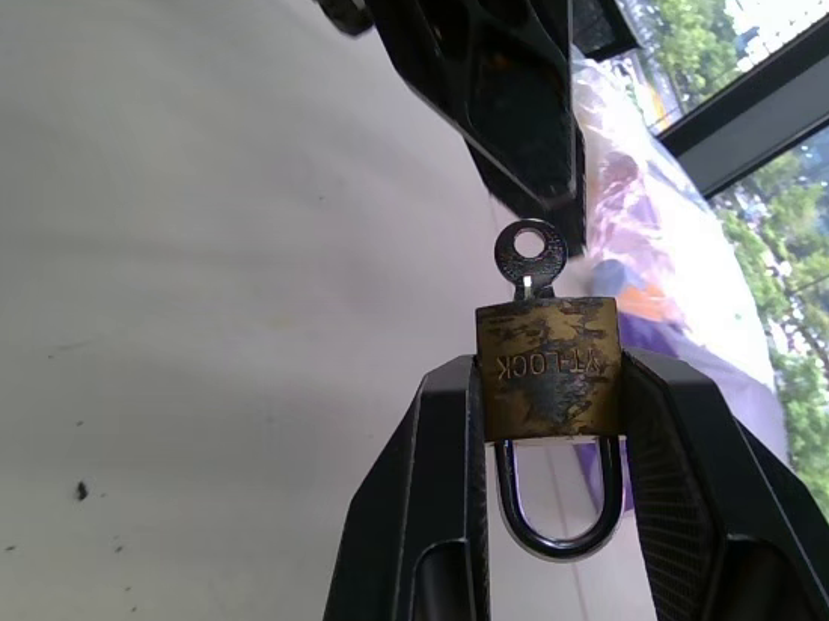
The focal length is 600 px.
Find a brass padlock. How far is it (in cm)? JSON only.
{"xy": [547, 357], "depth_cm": 9.7}
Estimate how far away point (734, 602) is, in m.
0.06
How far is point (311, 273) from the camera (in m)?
0.27
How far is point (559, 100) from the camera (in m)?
0.10
